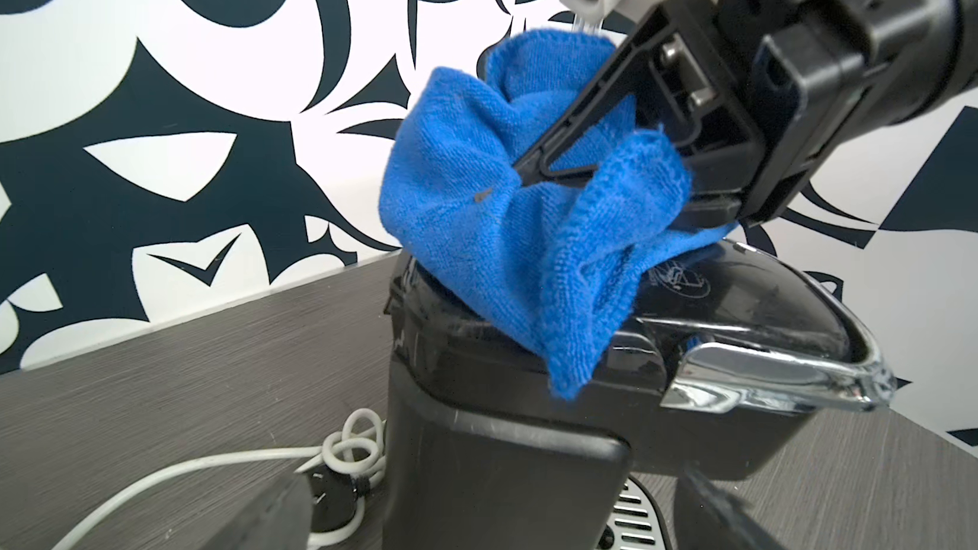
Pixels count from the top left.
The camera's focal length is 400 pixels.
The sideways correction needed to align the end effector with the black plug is 0.106 meters to the left.
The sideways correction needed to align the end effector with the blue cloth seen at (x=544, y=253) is 0.019 meters to the right.
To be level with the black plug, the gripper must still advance 0.127 meters.
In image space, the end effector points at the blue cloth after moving up.
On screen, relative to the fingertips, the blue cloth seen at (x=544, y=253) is higher.
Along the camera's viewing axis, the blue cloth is 0.124 meters out.
